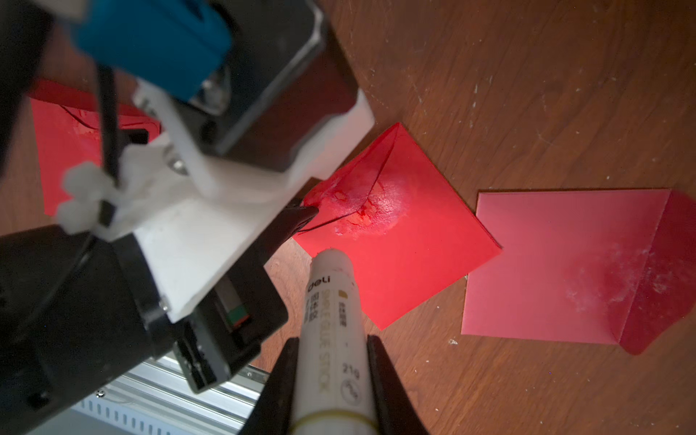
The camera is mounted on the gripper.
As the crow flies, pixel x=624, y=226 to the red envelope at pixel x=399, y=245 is 6.3 inches.
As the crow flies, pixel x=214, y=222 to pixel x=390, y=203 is 5.9 inches.
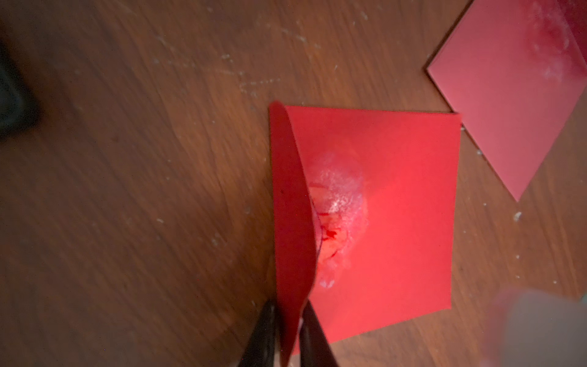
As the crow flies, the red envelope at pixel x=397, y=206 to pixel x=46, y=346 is 6.4 inches.
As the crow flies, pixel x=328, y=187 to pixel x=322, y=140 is 0.8 inches.
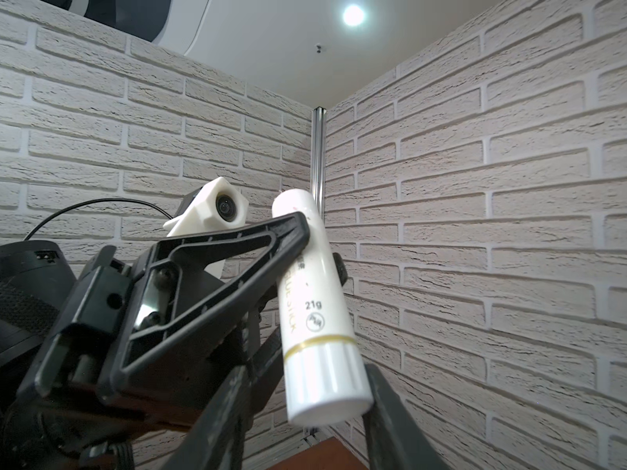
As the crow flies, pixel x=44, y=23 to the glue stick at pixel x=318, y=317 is 31.3 inches.
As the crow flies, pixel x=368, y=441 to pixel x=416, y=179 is 24.2 inches.
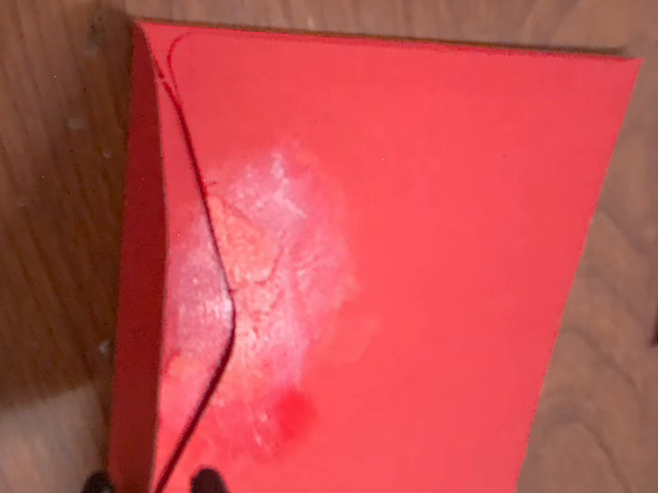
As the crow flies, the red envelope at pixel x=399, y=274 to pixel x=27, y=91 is 3.2 inches.
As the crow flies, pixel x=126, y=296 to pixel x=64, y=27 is 1.9 inches.
